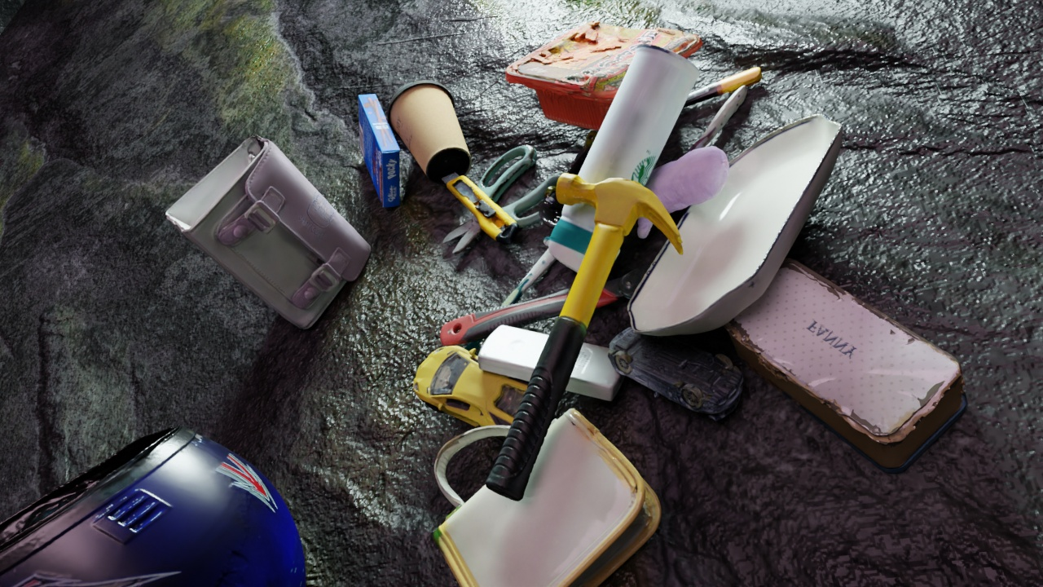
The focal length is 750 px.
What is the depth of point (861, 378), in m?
0.55
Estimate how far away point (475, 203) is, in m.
0.87
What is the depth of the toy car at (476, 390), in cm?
71.6
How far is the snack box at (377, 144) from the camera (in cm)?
100.5
